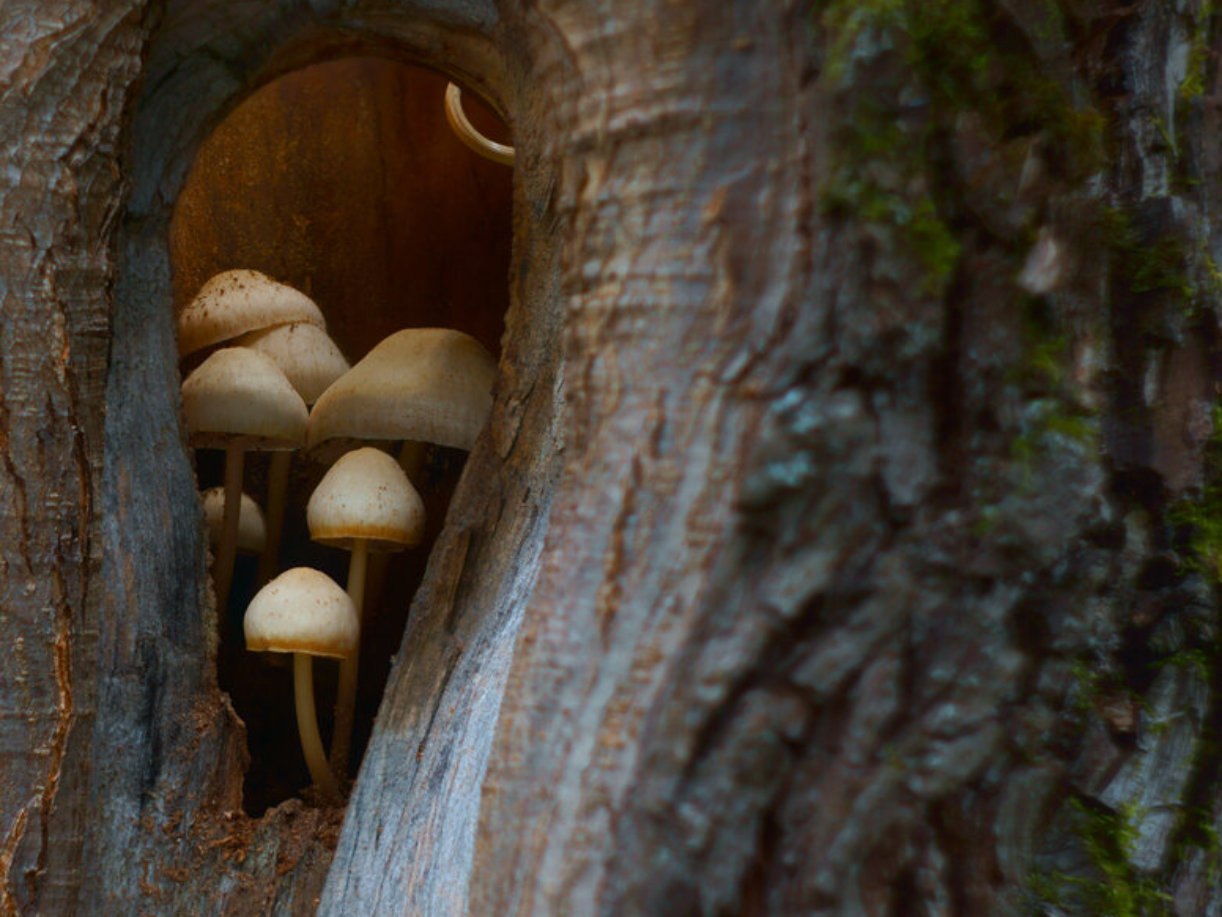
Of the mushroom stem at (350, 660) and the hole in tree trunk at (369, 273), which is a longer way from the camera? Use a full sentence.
Ranking the mushroom stem at (350, 660) and the hole in tree trunk at (369, 273) by depth, the farther comes out as the hole in tree trunk.
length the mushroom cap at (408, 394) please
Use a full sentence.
Measured along its longest side, the mushroom cap at (408, 394) is about 2.9cm.
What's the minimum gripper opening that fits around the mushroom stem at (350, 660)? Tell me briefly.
The true width of the mushroom stem at (350, 660) is 0.3cm.
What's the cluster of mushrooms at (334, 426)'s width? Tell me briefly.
Edge to edge, the cluster of mushrooms at (334, 426) spans 4.2cm.
